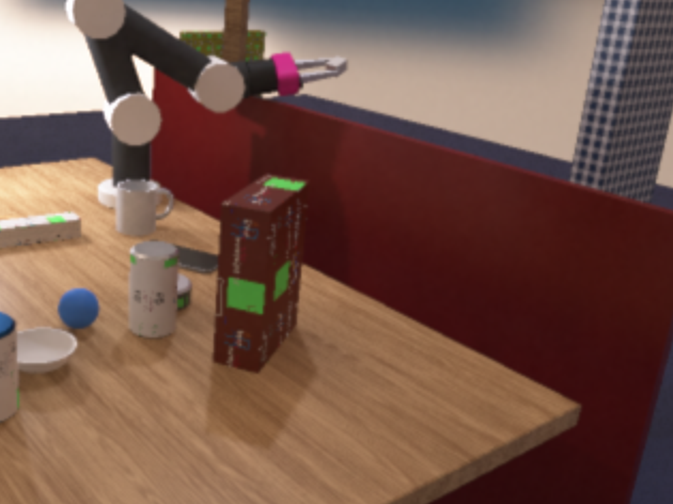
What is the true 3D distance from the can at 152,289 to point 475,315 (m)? 0.571 meters
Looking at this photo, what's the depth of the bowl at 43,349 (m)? 0.977 meters
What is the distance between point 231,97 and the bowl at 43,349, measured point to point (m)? 0.773 meters
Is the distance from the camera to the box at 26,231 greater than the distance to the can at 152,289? yes
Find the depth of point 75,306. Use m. 1.019 meters
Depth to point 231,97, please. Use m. 1.586 meters
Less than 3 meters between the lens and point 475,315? yes
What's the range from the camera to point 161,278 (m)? 1.019 meters
